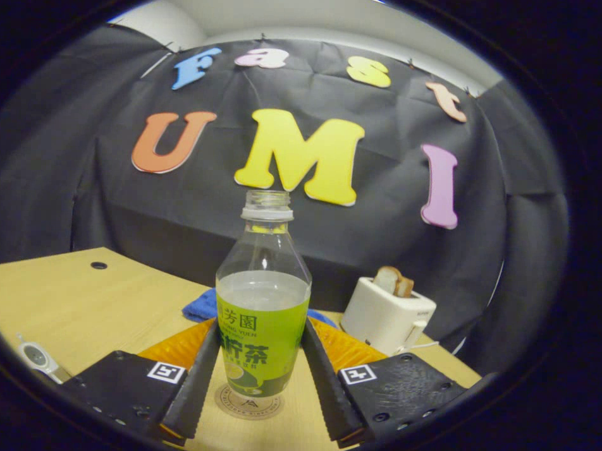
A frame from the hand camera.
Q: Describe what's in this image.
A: A fisheye gripper view of a wooden table with a green-labelled bottle between the gripper's fingers, a white appliance holding bread slices behind it, and colorful letters on a black backdrop.
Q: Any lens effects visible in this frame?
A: Yes, fisheye distortion with dark corners.
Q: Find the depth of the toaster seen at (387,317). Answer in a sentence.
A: The range from the camera to the toaster seen at (387,317) is 32.3 cm.
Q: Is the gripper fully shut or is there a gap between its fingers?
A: Open, with a gap between the fingers.
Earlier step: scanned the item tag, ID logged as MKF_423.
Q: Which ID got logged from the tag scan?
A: MKF_423
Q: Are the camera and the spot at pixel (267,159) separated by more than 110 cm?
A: no
